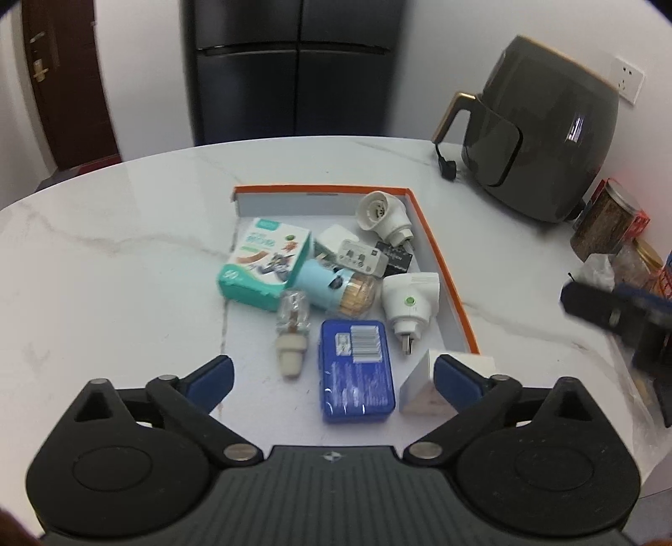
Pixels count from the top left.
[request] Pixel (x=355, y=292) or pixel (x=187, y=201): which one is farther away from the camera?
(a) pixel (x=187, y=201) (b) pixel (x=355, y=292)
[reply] (a)
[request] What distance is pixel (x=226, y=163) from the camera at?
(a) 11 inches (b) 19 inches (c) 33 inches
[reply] (b)
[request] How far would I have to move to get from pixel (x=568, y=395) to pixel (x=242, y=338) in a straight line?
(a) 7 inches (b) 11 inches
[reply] (b)
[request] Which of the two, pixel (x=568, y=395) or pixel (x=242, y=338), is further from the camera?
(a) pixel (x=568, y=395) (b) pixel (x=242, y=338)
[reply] (b)
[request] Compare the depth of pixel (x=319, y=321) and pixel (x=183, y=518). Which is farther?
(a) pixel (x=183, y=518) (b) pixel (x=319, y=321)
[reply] (b)
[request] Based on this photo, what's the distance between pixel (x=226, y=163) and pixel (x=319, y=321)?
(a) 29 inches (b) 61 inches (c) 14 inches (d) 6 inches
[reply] (c)
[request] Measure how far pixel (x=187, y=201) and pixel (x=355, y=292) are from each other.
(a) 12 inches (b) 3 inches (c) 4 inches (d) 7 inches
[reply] (a)
